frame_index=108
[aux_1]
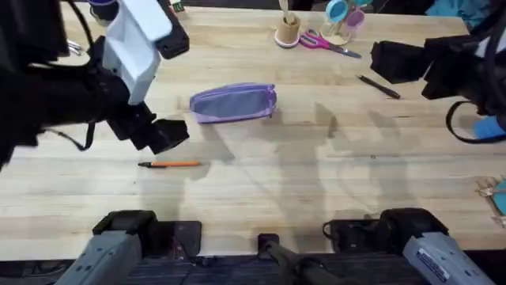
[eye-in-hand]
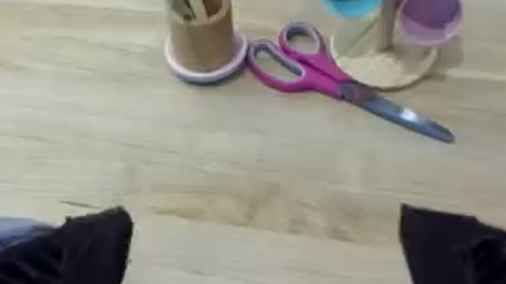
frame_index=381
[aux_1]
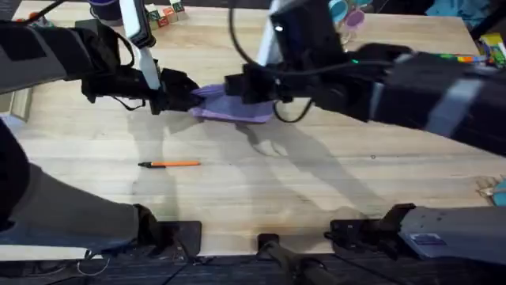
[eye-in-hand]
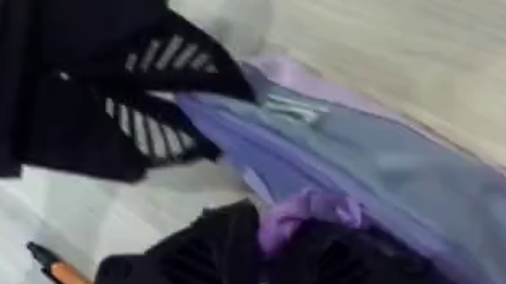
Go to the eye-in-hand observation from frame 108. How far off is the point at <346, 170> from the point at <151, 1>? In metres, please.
about 0.287 metres
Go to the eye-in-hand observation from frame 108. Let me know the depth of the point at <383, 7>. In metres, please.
about 0.519 metres
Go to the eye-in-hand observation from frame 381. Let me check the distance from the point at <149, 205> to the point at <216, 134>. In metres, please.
about 0.133 metres
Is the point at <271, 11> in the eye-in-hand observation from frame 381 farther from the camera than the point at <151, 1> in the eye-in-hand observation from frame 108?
no
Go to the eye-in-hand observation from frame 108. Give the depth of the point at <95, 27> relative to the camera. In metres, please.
about 0.623 metres
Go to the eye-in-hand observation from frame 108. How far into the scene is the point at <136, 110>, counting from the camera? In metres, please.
about 0.558 metres
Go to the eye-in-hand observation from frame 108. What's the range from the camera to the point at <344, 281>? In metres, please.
about 0.453 metres
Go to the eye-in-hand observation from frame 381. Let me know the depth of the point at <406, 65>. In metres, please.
about 0.314 metres
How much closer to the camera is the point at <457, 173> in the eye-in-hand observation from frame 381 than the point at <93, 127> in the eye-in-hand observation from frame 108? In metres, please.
0.312 metres
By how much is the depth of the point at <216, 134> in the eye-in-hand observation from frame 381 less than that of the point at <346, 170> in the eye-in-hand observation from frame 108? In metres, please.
0.237 metres
